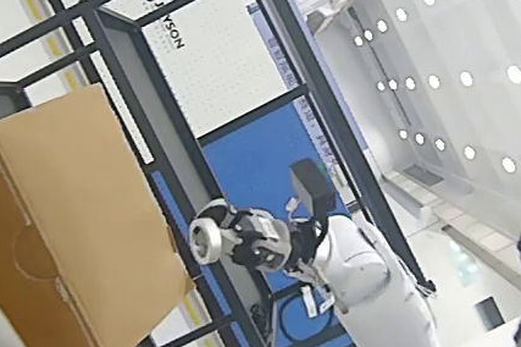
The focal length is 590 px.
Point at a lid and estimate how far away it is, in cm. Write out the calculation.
Location: (71, 165)
Edges: (42, 103), (154, 326)
Apparent size = √((154 − 42)² + (326 − 103)²) = 250 px
Actual size ≈ 22.5 cm
Depth = focal length × actual size ÷ apparent size = 590 × 22.5 ÷ 250 = 53.1 cm
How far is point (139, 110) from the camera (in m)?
1.091
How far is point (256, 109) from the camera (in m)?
3.212
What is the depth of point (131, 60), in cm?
120.0
